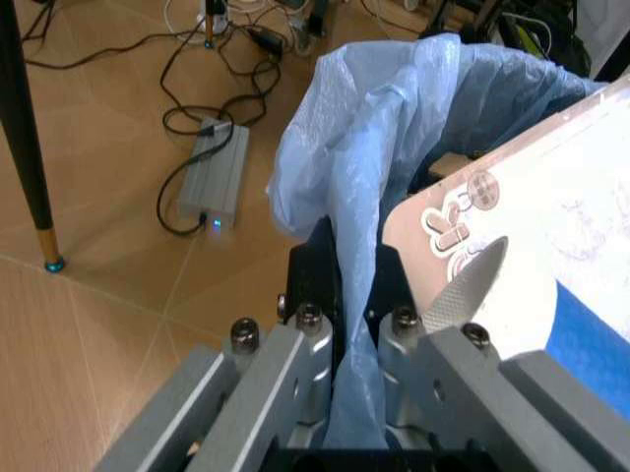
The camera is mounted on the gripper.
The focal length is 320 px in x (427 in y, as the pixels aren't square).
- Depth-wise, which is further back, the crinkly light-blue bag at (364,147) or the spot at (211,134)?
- the spot at (211,134)
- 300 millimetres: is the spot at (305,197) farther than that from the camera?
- nope
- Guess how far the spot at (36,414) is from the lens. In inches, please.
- about 21.1 inches
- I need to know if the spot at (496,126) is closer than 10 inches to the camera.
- yep
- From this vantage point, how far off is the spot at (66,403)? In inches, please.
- about 21.7 inches
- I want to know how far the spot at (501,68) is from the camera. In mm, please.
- about 145 millimetres
